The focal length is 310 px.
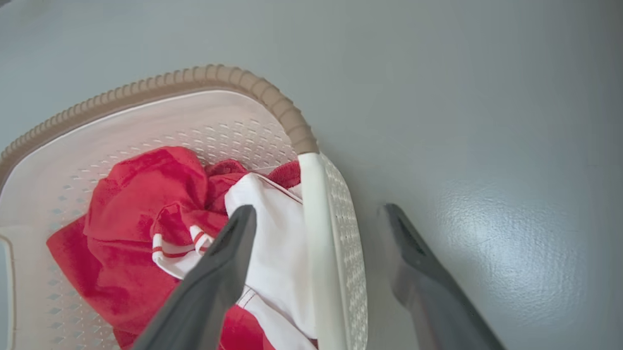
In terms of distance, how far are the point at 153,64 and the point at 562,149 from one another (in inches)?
16.26

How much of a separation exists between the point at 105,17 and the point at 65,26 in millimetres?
101

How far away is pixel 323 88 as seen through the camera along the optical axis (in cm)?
27.4

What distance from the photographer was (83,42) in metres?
0.45

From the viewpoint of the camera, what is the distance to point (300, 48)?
29.0cm

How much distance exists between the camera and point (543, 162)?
202 millimetres

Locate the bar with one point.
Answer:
(320, 266)

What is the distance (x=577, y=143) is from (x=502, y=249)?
0.269 feet

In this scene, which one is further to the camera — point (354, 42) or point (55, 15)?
point (55, 15)

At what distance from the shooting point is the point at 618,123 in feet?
0.62

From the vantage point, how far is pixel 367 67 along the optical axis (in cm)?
26.1

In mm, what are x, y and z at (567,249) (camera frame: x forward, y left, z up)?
(190, -161, -47)

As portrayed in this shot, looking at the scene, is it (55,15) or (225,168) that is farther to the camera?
(55,15)

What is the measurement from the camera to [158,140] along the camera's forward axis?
22.0 cm

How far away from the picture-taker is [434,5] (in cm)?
24.5

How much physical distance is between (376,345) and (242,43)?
0.999ft

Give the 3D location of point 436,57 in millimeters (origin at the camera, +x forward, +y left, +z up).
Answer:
(239, -96, 89)

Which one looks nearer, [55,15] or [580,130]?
[580,130]
